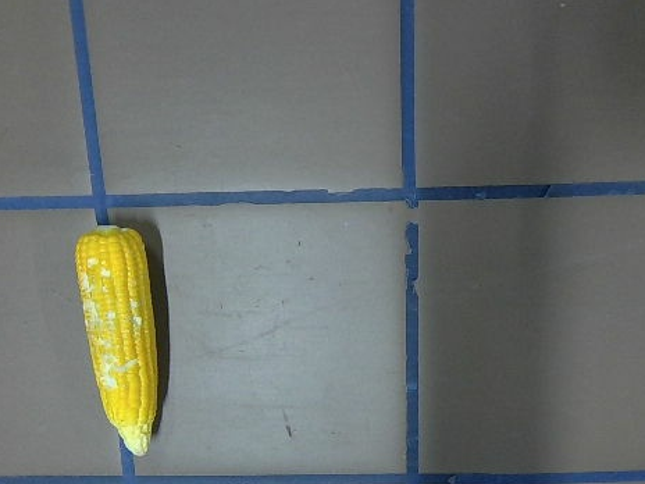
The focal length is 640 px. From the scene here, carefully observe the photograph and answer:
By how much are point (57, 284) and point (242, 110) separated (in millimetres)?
201

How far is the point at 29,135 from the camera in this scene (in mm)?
497

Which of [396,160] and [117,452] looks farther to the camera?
[117,452]

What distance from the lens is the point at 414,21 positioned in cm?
46.2

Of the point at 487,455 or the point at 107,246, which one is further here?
the point at 487,455

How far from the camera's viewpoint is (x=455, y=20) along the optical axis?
0.459 m

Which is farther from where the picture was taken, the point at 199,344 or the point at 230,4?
the point at 199,344

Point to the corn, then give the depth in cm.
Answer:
(118,337), 46.9 cm

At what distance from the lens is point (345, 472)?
0.525m

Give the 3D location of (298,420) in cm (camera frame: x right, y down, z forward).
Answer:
(-2.0, 14.6, 52.1)

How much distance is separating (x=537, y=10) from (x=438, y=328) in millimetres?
242

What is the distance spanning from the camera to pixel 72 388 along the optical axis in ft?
1.742

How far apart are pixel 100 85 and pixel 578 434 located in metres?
0.457

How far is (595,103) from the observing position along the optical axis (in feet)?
1.514

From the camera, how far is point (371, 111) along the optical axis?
0.475 m

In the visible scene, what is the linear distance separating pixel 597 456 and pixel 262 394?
10.94 inches

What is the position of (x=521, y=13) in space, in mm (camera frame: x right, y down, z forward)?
(140, -160, 455)

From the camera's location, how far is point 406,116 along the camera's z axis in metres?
0.473
